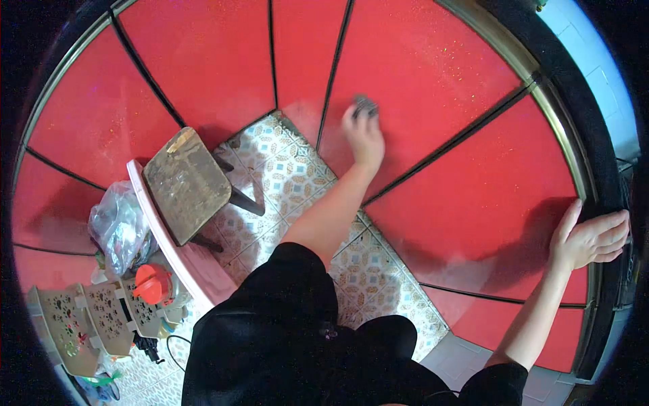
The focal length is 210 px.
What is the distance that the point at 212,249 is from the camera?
0.768 meters

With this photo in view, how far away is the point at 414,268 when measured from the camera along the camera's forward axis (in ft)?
2.666

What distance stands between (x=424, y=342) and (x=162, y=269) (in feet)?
3.786

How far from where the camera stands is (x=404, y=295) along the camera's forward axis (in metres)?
0.843

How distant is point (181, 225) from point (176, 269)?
0.382 feet

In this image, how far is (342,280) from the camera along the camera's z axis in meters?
0.827

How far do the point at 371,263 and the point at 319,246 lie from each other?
59.6 centimetres

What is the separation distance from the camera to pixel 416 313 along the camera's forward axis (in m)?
0.829

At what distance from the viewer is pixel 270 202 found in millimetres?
841

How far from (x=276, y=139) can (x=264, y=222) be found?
0.376 metres

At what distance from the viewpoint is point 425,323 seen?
82.5cm

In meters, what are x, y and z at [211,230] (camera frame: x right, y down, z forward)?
(-0.493, 0.104, 0.780)

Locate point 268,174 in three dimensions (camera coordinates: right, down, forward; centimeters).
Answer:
(-25.6, -13.7, 85.6)

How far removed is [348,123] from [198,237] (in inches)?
29.92

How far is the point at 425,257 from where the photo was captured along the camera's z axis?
779 mm

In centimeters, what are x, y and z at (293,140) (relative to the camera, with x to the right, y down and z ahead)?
(-15.5, -30.1, 90.2)

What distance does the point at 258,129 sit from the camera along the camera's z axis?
2.899 ft
